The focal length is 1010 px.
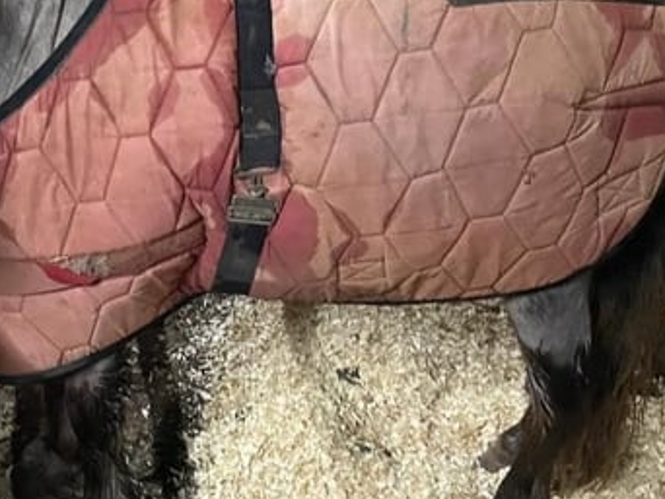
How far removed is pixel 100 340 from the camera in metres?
1.39

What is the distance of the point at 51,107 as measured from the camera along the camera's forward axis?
1.26m

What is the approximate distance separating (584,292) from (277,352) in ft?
2.59

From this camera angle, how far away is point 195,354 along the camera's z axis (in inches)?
86.7

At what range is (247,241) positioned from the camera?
54.8 inches

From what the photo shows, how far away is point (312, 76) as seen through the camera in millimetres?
1324

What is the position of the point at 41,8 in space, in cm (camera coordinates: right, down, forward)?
(-38, -32, 128)

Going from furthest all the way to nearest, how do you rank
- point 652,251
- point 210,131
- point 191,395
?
point 191,395, point 652,251, point 210,131

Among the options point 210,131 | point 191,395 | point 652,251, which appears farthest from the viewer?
point 191,395

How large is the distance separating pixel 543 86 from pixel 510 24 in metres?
0.09

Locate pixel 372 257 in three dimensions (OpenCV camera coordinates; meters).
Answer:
(0.05, 0.01, 1.45)

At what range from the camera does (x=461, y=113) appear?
1364mm

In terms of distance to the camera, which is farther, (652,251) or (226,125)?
(652,251)

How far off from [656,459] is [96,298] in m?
0.91

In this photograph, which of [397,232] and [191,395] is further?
[191,395]

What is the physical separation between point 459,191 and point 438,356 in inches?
35.1

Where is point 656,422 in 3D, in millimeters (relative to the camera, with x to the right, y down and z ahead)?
(517, 277, 1750)

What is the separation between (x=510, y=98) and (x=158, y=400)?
105 centimetres

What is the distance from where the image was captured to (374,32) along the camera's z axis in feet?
4.36

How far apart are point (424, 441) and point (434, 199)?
2.58ft

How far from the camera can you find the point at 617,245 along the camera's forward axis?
1.57 m

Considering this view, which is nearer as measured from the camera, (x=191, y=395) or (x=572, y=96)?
(x=572, y=96)

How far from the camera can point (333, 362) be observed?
2213mm
